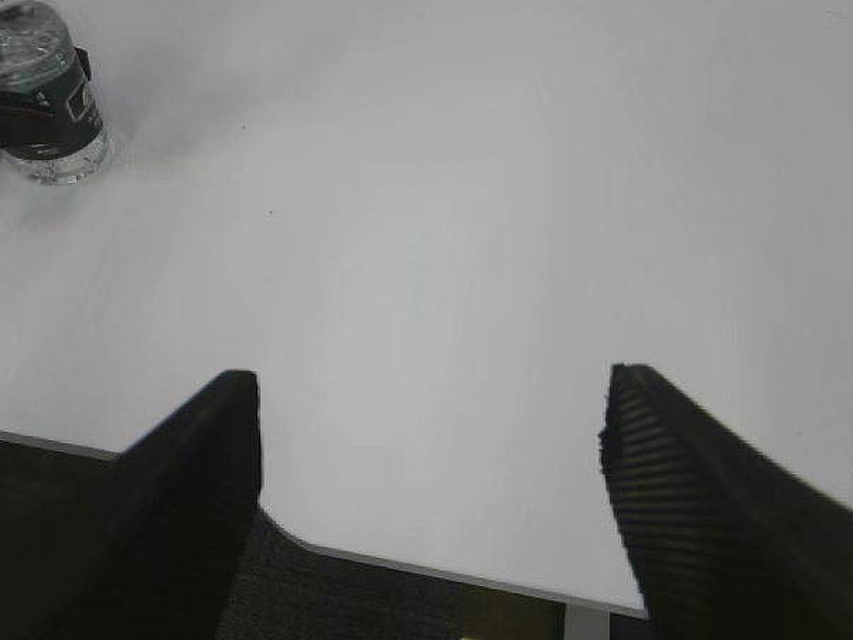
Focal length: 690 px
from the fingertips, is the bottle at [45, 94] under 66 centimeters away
Yes

